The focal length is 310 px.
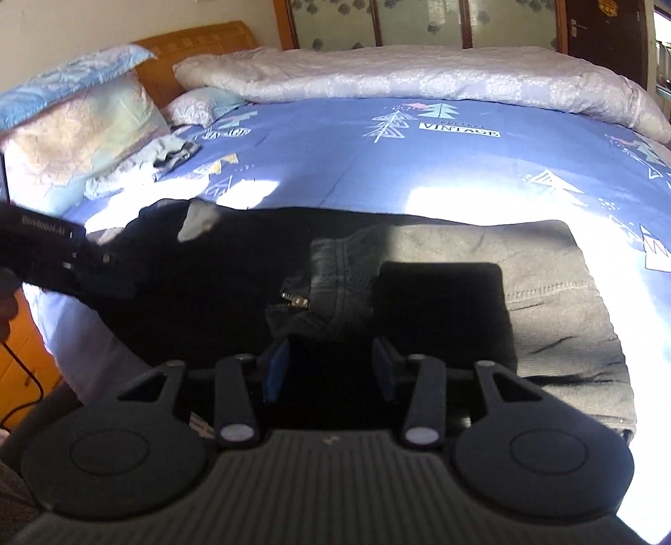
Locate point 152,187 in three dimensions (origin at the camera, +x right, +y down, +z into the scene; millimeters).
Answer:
(-382, -179, 590)

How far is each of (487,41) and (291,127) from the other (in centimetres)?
182.4

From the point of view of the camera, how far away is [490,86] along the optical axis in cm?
66.3

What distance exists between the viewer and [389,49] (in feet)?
4.024

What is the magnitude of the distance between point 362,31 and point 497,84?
1.664 meters

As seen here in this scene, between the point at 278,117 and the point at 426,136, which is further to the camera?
the point at 278,117

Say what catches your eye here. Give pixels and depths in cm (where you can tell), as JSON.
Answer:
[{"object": "pants", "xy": [524, 268]}, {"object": "rolled white quilt", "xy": [419, 79], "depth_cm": 74.6}, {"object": "zipped cuff", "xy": [336, 277]}, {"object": "crumpled grey cloth", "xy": [167, 152], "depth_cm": 62.9}]

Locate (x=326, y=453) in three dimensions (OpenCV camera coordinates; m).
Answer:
(0.000, 0.034, 0.051)

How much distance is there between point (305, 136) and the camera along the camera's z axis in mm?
626

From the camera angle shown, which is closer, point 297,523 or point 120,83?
point 297,523

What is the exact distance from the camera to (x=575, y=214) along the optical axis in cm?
30.6

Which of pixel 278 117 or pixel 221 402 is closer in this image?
pixel 221 402

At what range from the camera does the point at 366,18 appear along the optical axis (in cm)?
168.6

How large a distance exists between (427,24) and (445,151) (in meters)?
1.889

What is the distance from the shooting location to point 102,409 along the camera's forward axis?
0.174ft

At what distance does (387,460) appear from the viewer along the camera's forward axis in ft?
0.159

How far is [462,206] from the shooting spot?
349 mm

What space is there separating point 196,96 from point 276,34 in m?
1.482
